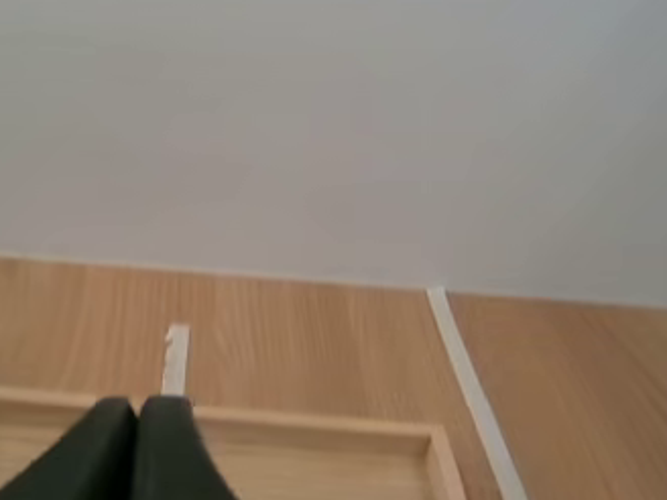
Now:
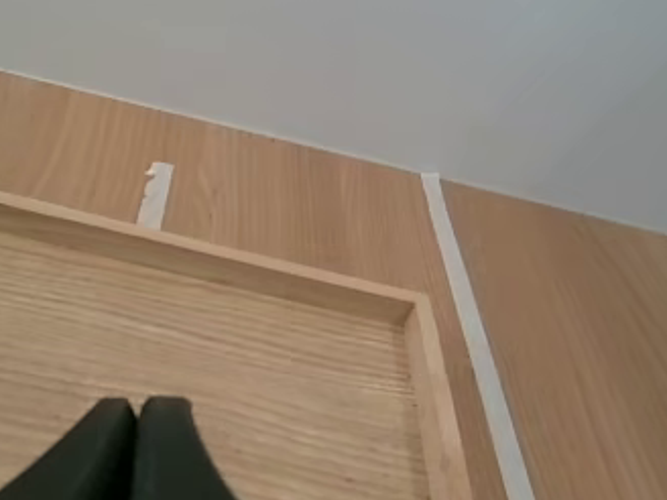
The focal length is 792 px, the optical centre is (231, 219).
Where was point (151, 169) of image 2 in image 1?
[169, 334]
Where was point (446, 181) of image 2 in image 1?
[452, 294]
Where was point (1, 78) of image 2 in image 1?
[20, 265]
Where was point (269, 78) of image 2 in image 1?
[267, 227]
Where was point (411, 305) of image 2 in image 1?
[427, 438]
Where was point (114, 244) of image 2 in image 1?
hidden
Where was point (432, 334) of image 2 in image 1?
[450, 465]
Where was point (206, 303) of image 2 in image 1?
[233, 468]
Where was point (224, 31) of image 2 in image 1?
[218, 192]
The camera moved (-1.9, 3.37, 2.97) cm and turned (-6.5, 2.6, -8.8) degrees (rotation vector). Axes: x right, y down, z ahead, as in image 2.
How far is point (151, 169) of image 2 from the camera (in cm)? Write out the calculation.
Match in image 1: (169, 334)
Lens distortion: small
Corrected for the turn = (169, 334) rotated by (6.5, -2.6, 8.8) degrees = (124, 231)
Shift in y = 231 - 169 = 62 px
Pixels from centre = 231 - 219 = 12 px
Depth = (focal length · move down - pixels from centre · move ahead) / shift = (792 · 3.37 - 12 · 2.97) / 62 = (2669.04 - 35.64) / 62 = 2633.4 / 62 = 42.5 cm
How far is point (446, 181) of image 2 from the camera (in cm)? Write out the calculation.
Match in image 1: (452, 294)
Lens distortion: small
Corrected for the turn = (452, 294) rotated by (6.5, -2.6, 8.8) degrees = (406, 234)
Shift in y = 234 - 181 = 53 px
Pixels from centre = 234 - 219 = 15 px
Depth = (focal length · move down - pixels from centre · move ahead) / shift = (792 · 3.37 - 15 · 2.97) / 53 = (2669.04 - 44.55) / 53 = 2624.49 / 53 = 49.5 cm
